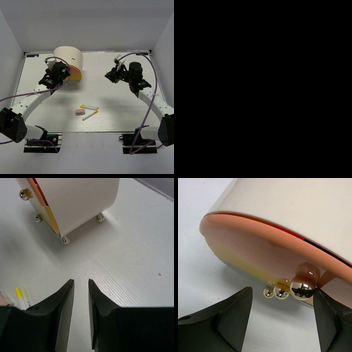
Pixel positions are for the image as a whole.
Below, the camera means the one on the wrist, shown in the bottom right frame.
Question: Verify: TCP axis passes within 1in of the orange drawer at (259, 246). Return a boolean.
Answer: False

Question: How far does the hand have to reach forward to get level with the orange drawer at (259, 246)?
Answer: The orange drawer at (259, 246) is 0.009m ahead.

